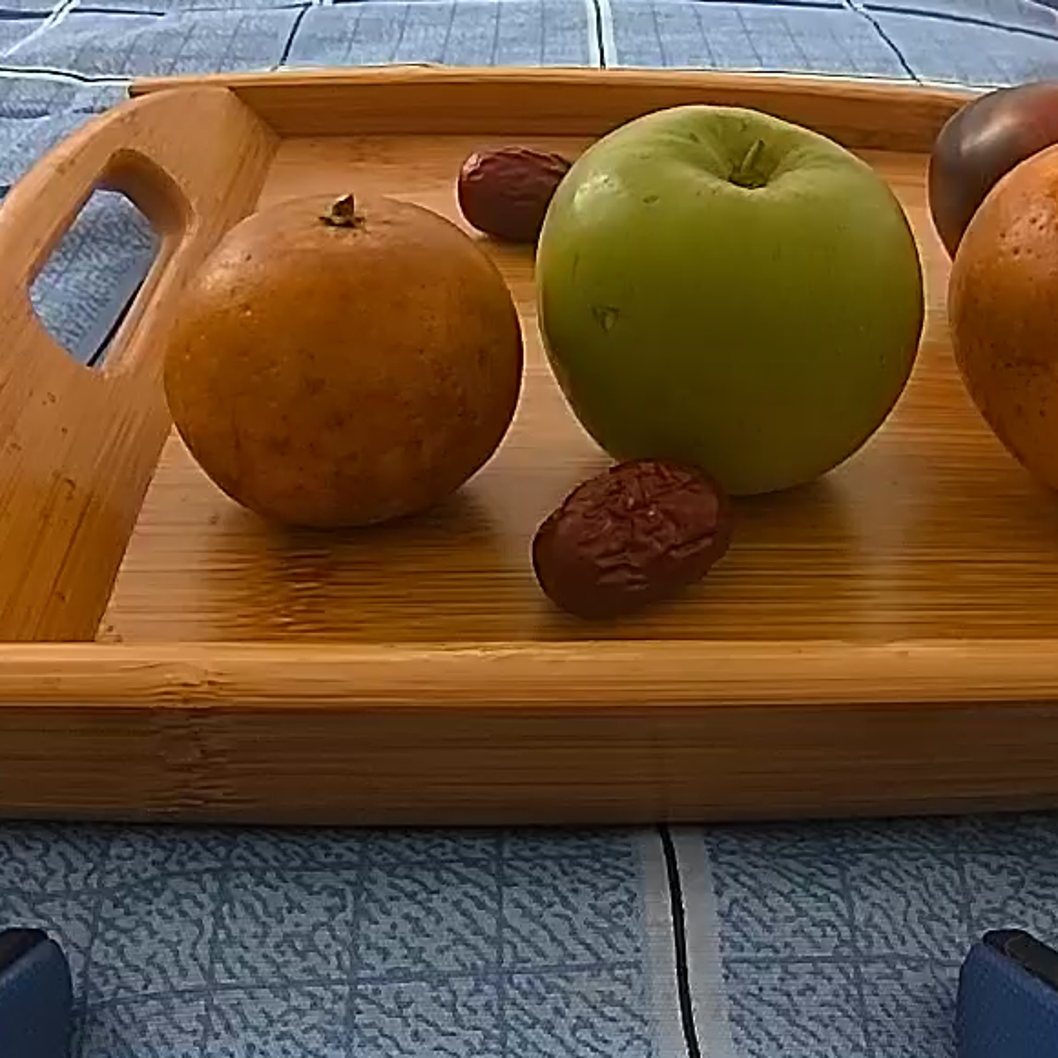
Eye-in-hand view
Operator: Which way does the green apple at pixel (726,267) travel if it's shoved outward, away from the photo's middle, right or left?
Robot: Right
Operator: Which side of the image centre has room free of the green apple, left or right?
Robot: Left
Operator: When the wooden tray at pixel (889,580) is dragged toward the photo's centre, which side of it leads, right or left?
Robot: Left
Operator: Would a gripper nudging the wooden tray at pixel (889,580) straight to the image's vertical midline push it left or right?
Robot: Left
